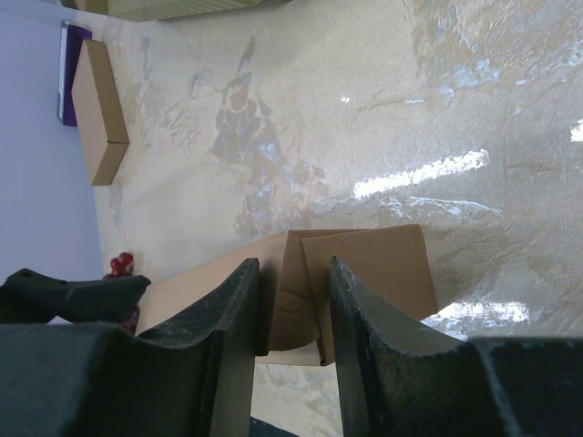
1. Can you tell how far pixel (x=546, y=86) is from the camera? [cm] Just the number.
15.4
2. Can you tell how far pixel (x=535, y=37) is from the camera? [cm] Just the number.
15.6
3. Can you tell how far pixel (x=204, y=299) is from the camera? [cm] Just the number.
10.0
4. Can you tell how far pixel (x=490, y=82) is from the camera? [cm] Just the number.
17.0
